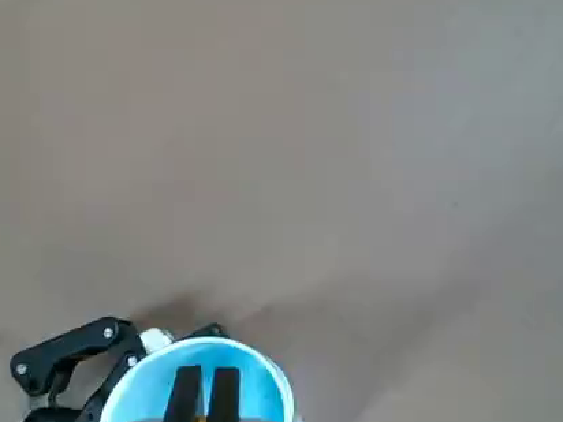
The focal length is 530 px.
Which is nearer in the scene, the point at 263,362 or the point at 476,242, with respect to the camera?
the point at 263,362

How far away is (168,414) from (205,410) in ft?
0.053

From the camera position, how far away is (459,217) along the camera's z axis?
0.290 meters

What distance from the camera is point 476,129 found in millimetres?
297

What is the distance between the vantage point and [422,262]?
28.9 cm

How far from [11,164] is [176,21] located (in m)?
0.146

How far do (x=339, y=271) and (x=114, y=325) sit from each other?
123 millimetres

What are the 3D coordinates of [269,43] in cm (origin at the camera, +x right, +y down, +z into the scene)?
(-0.8, -10.3, 32.4)

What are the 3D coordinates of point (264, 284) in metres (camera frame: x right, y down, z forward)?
(-0.010, 0.042, 0.301)

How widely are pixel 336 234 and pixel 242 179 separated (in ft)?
0.209

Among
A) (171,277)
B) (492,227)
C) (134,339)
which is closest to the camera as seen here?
(134,339)

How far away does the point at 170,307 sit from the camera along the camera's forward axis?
1.007ft

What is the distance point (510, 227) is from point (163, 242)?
193 millimetres

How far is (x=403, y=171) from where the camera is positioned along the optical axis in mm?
299

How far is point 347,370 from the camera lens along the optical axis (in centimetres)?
28.6

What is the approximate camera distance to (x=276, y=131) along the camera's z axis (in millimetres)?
314

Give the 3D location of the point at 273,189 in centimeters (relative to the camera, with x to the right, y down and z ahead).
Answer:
(-0.5, -1.3, 30.9)

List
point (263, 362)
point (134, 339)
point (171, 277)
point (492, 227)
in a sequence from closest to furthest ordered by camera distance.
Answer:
point (263, 362)
point (134, 339)
point (492, 227)
point (171, 277)

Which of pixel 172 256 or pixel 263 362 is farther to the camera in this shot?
pixel 172 256

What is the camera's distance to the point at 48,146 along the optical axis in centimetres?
33.8

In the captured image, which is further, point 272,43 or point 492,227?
point 272,43

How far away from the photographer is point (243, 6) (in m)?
0.331

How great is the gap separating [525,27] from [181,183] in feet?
0.703
